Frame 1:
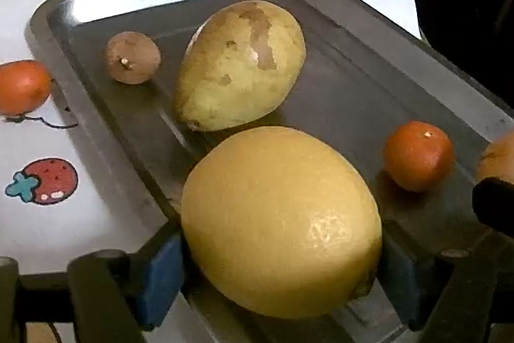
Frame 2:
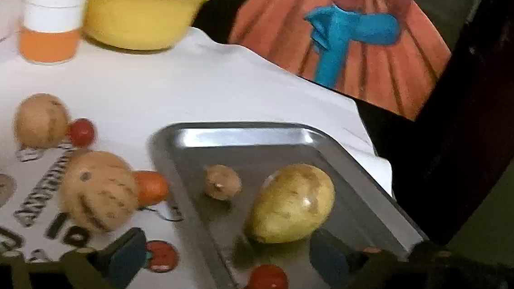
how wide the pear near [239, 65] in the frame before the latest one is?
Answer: 0.051 metres
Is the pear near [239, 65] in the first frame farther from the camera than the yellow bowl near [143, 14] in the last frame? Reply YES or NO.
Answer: NO
